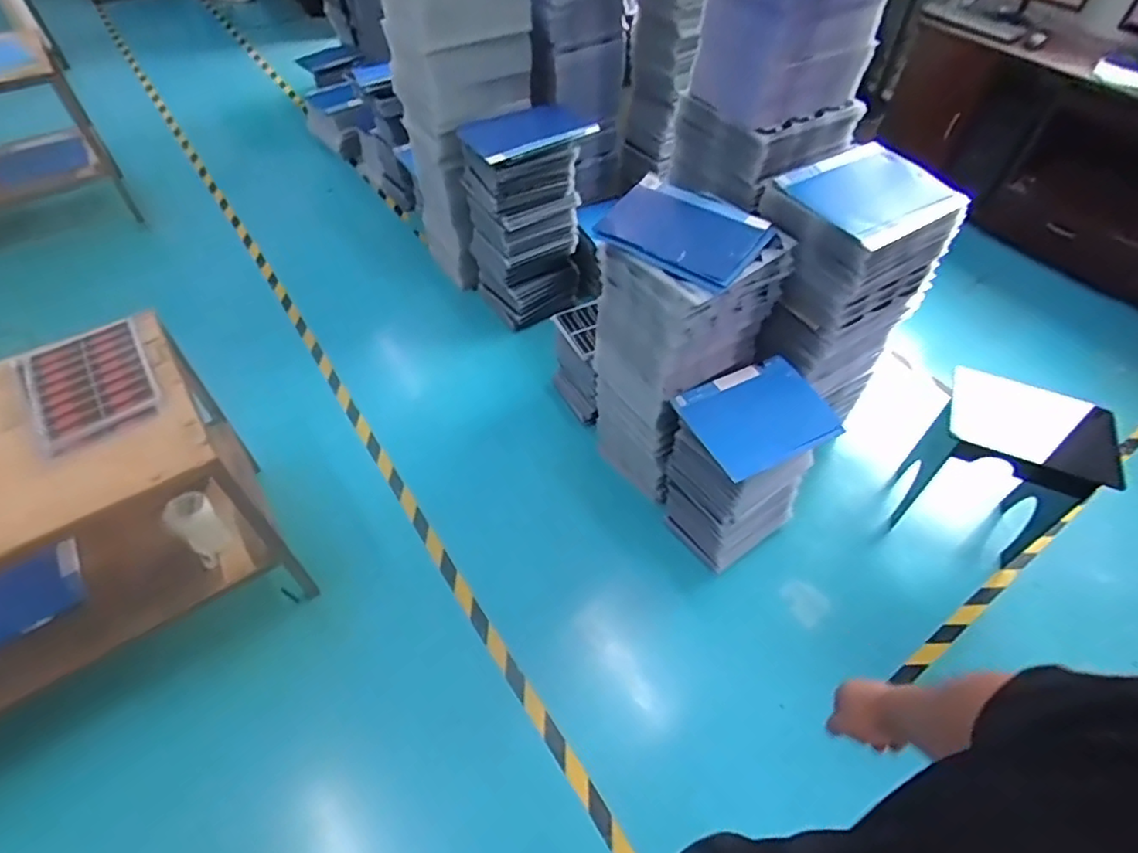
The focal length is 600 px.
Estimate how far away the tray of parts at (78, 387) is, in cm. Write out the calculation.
Edge pixels: (30, 408), (149, 364)
Actual span ≈ 24.2 cm
Span in the image = √((149 − 30)² + (408 − 364)²) = 127 px
Distance = focal length × actual span ÷ span in the image = 600 × 24.2 ÷ 127 = 114.3 cm
